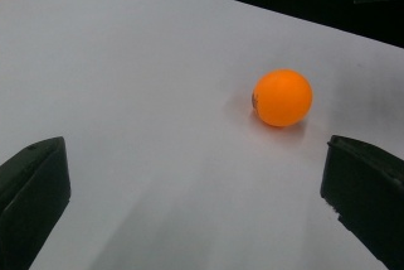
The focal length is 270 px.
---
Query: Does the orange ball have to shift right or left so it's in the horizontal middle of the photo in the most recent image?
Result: left
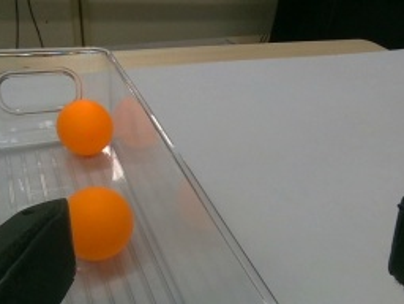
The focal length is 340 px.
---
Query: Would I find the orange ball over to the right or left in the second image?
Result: left
